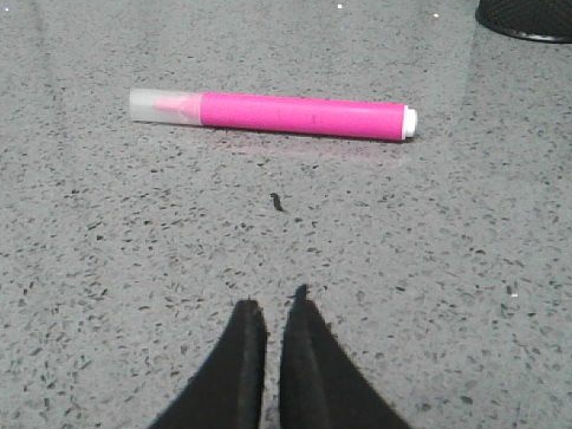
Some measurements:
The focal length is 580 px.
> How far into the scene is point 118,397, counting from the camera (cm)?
16.0 centimeters.
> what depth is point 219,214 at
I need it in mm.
221 millimeters.
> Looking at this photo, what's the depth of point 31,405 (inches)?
6.3 inches.
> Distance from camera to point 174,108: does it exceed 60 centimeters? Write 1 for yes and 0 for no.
0
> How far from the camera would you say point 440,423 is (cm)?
15.3 centimeters.
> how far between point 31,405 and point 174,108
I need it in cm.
15.1 centimeters.
